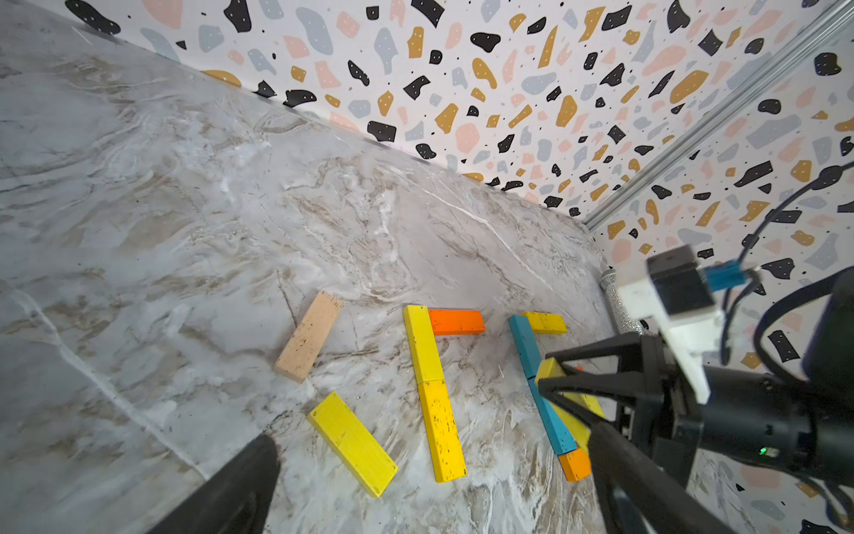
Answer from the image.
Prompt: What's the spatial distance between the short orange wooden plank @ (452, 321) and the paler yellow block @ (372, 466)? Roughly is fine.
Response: 0.18m

